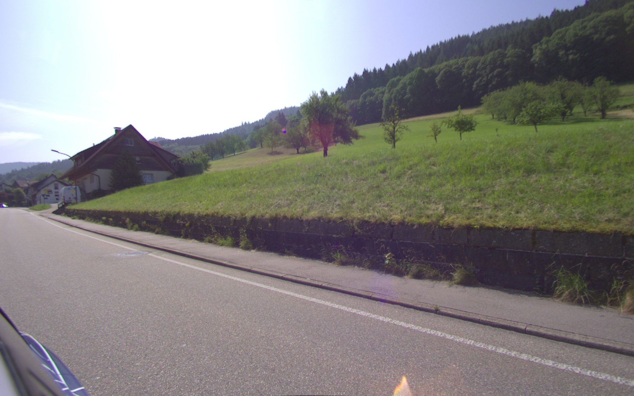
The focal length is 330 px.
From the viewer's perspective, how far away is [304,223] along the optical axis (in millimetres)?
8082

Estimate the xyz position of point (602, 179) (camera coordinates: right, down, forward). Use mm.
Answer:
(4822, -290, 5479)

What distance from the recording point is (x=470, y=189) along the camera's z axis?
21.3ft

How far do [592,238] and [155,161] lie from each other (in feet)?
191

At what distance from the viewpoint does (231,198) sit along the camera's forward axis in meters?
11.6

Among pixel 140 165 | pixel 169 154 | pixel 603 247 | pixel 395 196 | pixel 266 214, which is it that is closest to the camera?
pixel 603 247

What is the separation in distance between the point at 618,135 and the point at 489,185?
323 cm

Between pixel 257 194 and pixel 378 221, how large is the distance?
17.4ft

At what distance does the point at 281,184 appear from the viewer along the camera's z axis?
10.9 m

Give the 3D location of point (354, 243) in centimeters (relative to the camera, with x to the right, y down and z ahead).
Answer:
(89, 95, 695)

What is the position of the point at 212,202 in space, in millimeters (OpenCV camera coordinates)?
(-3683, 188, 12174)

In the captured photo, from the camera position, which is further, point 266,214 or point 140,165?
point 140,165

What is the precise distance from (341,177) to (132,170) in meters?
48.0

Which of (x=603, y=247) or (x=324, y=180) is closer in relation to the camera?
(x=603, y=247)

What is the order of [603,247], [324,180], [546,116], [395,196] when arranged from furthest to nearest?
[546,116] > [324,180] > [395,196] > [603,247]

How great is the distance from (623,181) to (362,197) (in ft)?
14.9

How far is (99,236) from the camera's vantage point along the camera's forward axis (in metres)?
15.3

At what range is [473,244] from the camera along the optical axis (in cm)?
544

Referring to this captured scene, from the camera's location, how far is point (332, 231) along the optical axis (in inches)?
291

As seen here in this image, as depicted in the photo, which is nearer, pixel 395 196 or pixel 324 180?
pixel 395 196

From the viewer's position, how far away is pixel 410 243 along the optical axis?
20.0 feet

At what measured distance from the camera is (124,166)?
48.0m

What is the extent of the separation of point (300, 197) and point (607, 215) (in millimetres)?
6339
